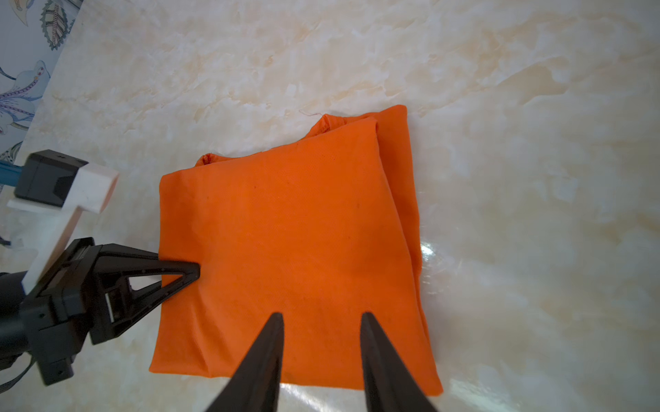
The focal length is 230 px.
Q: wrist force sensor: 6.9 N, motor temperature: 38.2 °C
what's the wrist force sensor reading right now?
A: the wrist force sensor reads 6.9 N.
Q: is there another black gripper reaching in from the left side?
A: yes, a black gripper is coming in from the left.
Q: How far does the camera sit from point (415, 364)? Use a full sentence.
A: Relative to the camera, point (415, 364) sits at a depth of 6.1 inches.
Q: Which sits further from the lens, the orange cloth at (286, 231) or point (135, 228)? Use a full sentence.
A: Between point (135, 228) and the orange cloth at (286, 231), the one lying at greater depth is point (135, 228).
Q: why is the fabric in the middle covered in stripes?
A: it isn't striped, it's plain
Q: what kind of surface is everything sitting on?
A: a shiny, beige marble-look surface
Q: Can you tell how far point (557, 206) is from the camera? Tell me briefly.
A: Measured from the camera, point (557, 206) is 6.3 inches away.
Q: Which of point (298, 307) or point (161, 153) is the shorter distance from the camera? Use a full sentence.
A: In the depth comparison of point (298, 307) and point (161, 153), the closer one is point (298, 307).
